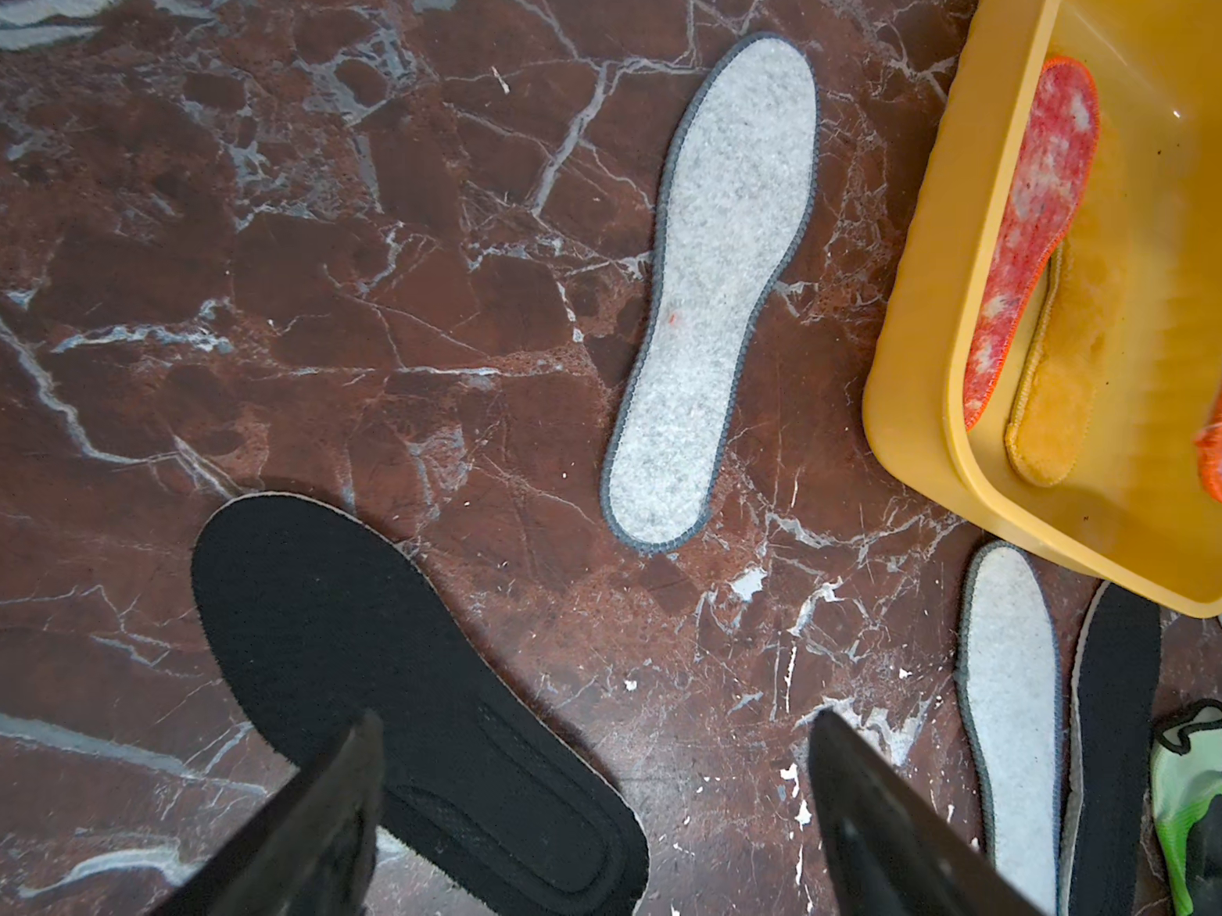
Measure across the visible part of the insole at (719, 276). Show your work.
True size ≈ 25.7 cm
Edges: (664, 549), (768, 35)
Size in the image = sqrt((768 - 664)^2 + (549 - 35)^2) = 524 px
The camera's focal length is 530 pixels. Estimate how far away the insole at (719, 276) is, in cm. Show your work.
Depth = focal length * true size / size in the image = 530 * 25.7 / 524 = 26.0 cm
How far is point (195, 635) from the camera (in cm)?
20.1
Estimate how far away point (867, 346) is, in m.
0.303
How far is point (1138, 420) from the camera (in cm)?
35.4
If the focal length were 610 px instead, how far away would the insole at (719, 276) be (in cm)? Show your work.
Depth = focal length * true size / size in the image = 610 * 25.7 / 524 = 29.9 cm
